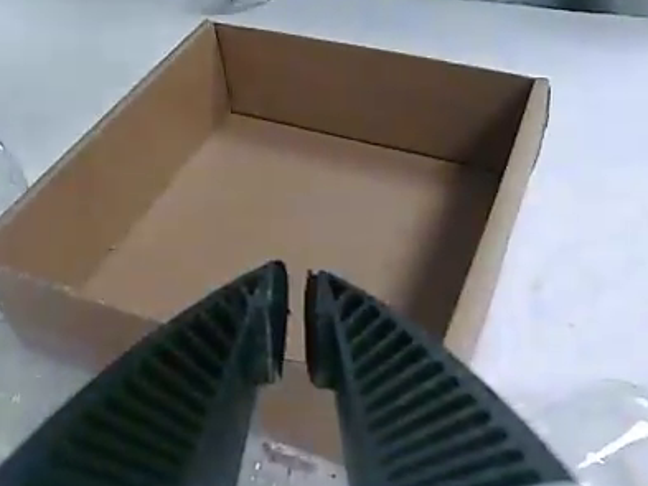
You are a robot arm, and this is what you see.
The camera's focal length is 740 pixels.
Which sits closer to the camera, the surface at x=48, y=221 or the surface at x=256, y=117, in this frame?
the surface at x=48, y=221
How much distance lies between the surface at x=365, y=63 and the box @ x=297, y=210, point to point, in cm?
6.6 centimeters
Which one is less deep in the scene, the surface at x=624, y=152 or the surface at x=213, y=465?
the surface at x=213, y=465
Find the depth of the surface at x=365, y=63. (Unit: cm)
29.9 centimeters
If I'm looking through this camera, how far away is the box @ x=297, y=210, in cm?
30.5 centimeters
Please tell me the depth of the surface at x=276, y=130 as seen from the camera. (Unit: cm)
33.8 centimeters
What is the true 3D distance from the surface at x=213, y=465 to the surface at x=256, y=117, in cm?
25.7 centimeters
